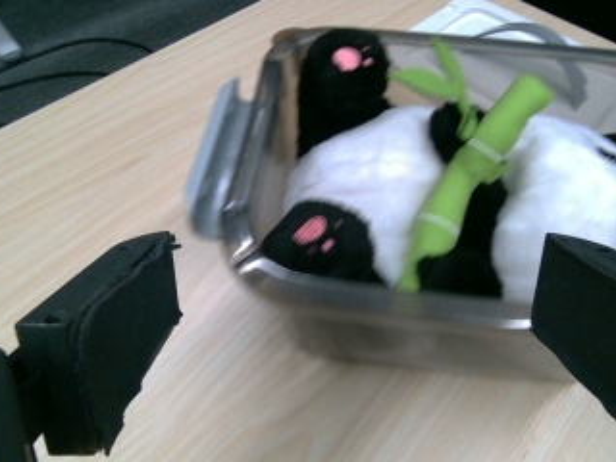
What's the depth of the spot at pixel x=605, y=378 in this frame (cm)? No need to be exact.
7 centimeters
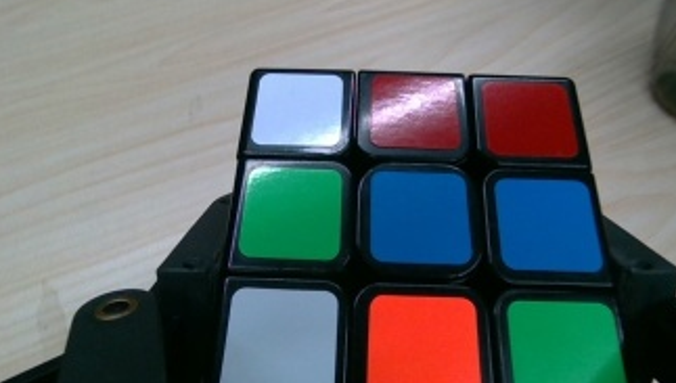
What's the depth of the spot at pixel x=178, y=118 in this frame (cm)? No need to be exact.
23 centimeters
